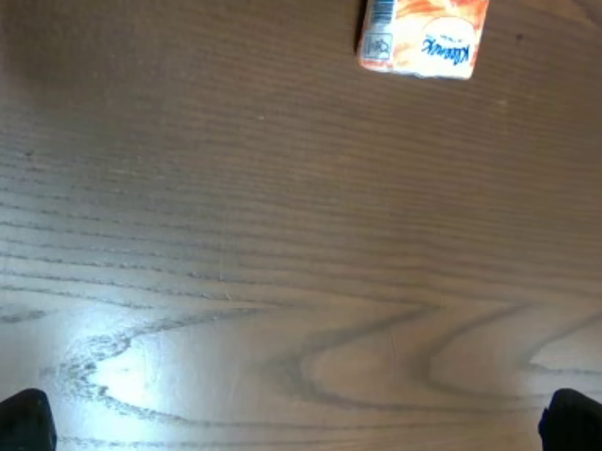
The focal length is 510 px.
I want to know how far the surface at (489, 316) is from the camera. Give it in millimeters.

355 mm

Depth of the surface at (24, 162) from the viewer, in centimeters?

20.7 cm

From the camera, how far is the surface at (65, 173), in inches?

8.5 in

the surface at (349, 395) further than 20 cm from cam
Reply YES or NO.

YES

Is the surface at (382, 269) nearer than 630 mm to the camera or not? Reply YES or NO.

YES

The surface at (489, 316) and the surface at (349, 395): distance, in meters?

0.115 m

